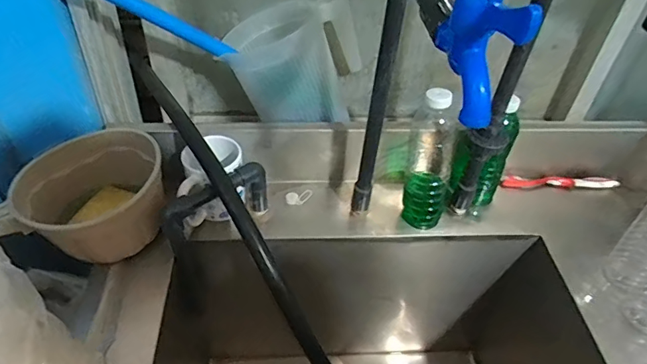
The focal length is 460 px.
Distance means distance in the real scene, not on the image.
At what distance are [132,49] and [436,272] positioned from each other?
587mm

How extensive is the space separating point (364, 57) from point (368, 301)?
402 mm

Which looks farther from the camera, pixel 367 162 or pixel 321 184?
pixel 321 184

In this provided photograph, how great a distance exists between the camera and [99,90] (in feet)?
2.15

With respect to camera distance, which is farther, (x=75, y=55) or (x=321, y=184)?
(x=321, y=184)

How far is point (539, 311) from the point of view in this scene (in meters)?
0.81

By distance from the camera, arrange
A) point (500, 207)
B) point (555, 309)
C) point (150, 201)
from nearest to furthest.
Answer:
point (150, 201) → point (500, 207) → point (555, 309)

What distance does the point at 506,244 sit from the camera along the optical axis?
68.4 centimetres

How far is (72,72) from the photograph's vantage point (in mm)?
624

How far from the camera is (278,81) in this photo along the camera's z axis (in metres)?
0.65

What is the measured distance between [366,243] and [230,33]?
0.38 metres

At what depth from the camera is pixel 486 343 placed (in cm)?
88.6

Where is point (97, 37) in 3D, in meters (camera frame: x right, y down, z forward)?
(-0.309, -0.197, 0.630)

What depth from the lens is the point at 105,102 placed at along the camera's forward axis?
667mm

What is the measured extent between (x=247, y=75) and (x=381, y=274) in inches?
14.22

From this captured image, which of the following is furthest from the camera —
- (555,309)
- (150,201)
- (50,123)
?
(555,309)

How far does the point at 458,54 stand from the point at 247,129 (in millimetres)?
398

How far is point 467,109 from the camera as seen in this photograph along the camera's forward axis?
0.32 m

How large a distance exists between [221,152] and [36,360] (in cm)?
33.2

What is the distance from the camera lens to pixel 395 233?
67.1 centimetres

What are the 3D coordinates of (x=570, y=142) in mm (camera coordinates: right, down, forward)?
(373, -59, 714)

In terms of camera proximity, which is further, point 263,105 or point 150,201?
point 263,105

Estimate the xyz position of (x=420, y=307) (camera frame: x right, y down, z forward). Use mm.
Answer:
(164, 214, 785)
